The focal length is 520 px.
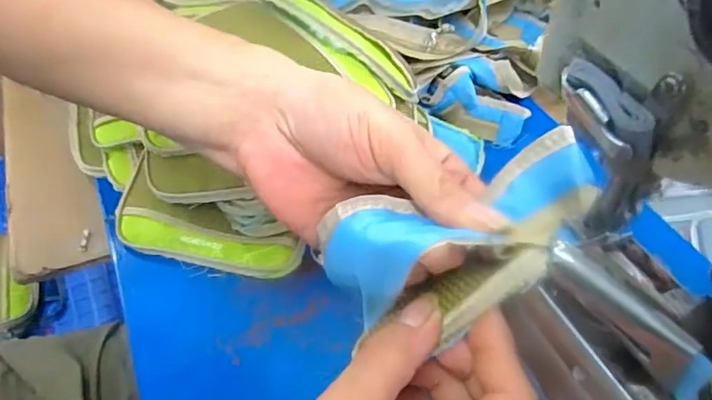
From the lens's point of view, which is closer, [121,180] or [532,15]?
[121,180]

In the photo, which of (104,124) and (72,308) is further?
(72,308)

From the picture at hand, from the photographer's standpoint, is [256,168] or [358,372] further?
[256,168]

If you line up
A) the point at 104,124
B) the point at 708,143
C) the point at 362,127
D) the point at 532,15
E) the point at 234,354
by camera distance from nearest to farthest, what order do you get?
the point at 708,143
the point at 362,127
the point at 234,354
the point at 104,124
the point at 532,15

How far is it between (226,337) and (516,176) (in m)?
0.33

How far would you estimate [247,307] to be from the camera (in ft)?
1.63

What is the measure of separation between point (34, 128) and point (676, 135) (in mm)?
747

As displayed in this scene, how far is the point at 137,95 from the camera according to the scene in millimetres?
275

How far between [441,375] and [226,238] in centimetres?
33.9

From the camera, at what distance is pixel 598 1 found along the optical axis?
0.14m

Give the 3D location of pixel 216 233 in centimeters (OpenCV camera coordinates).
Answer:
(-14.0, 3.4, 52.8)

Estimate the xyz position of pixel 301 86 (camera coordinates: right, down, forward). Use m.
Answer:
(-0.026, -0.054, 0.251)

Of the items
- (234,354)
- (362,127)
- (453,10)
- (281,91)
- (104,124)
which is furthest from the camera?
(453,10)

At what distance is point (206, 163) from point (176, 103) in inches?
9.66

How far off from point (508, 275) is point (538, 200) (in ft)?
0.13

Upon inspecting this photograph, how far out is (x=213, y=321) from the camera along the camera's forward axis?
19.23 inches

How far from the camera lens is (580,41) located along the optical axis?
155 mm

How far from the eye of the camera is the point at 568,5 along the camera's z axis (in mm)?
152

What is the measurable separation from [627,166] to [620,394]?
0.276 feet

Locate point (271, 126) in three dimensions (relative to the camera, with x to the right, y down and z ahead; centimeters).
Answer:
(-4.0, -3.5, 25.0)

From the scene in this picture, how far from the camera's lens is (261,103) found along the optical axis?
25.2 centimetres

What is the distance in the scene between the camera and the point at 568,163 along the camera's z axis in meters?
0.23

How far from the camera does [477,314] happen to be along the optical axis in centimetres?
21.3
